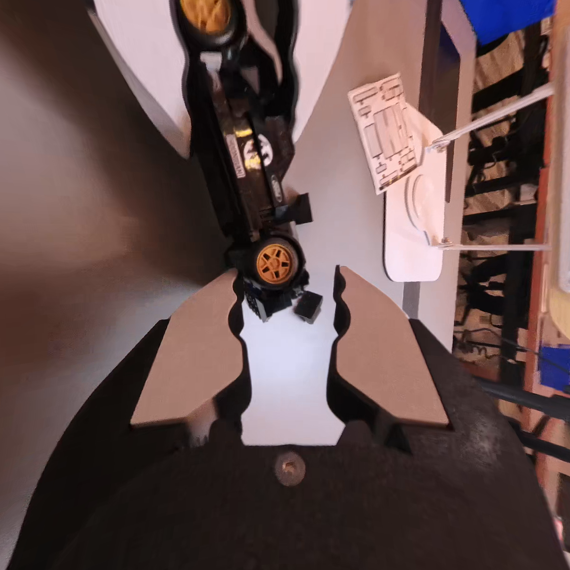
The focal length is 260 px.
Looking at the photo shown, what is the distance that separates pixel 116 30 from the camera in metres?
0.08

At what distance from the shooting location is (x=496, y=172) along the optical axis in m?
2.53

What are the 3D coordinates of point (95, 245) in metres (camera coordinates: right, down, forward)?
(-0.100, -0.021, 0.139)

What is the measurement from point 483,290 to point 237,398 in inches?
95.99

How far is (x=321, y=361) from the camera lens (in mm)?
250

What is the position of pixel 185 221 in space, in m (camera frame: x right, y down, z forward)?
(-0.063, -0.040, 0.168)

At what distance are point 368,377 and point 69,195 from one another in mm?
161

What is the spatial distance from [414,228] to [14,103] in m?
0.38

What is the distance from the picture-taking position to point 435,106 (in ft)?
1.26

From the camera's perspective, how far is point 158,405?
0.214 ft

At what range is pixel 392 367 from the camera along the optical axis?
73mm

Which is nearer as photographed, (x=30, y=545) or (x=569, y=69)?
(x=30, y=545)

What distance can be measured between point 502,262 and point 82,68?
2.32 metres

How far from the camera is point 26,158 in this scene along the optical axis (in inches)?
4.84

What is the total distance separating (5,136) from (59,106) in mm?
28

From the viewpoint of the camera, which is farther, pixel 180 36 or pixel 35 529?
pixel 180 36

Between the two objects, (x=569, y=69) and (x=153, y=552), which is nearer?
(x=153, y=552)

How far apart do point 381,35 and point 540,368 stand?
1.59 meters

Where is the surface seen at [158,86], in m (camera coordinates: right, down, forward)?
(-0.046, -0.073, 0.096)

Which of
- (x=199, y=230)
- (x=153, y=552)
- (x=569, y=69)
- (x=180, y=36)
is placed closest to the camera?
(x=153, y=552)

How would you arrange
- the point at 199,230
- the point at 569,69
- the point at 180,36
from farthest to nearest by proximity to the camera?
the point at 569,69 → the point at 199,230 → the point at 180,36

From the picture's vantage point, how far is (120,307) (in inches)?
5.79

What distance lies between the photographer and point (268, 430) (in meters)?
0.21
